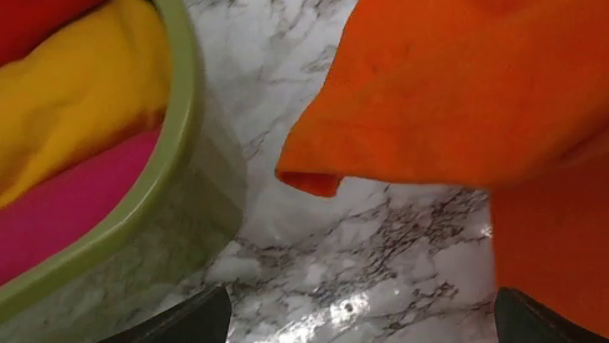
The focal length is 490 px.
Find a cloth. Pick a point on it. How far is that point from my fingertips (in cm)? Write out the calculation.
Where the fingertips would meet: at (357, 299), depth ~ 14.9 cm
Cloth: at (93, 87), depth ~ 24.8 cm
Ahead = object depth - fingertip depth = 24.8 - 14.9 = 9.9 cm
Right of the fingertips ~ -14.0 cm
Down from the fingertips ~ -9.6 cm
Distance = sqrt(ahead**2 + right**2 + down**2) = sqrt(9.9**2 + (-14.0)**2 + (-9.6)**2) = 19.7 cm
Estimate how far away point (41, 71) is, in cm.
24.7
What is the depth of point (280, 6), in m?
0.359
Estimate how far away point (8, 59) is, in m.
0.264
